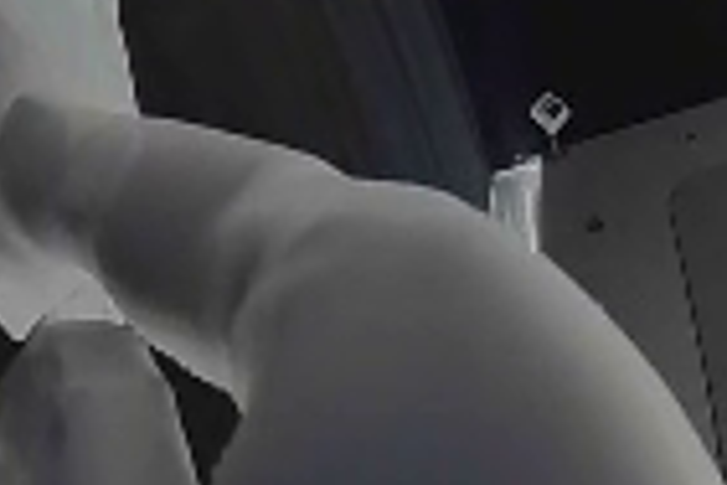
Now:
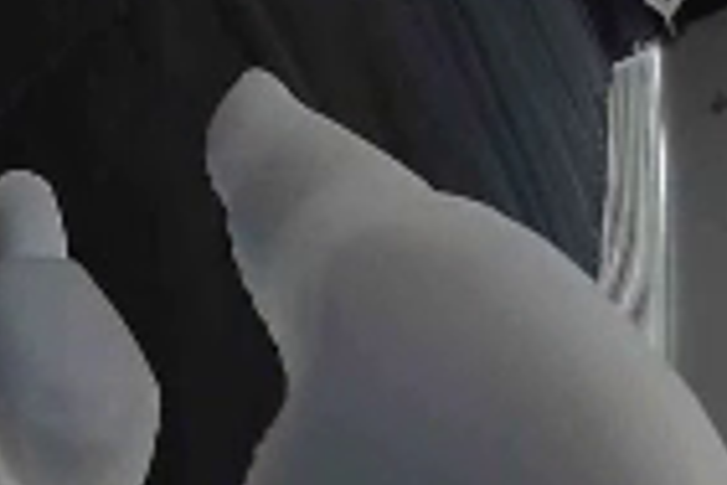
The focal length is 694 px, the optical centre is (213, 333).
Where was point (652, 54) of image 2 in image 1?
[533, 167]
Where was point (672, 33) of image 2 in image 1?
[554, 150]
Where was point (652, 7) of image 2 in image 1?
[537, 123]
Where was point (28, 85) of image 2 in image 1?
out of view
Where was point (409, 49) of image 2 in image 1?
[286, 133]
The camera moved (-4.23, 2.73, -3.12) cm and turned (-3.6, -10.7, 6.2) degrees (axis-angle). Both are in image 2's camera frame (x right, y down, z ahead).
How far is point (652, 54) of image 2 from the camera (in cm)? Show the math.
Same point in image 1: (533, 167)
Lens distortion: too large to triangulate
Depth by eye ≈ 245.7 cm
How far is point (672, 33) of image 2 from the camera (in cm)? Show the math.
Same point in image 1: (554, 150)
Lens distortion: too large to triangulate
Depth by eye ≈ 243.6 cm
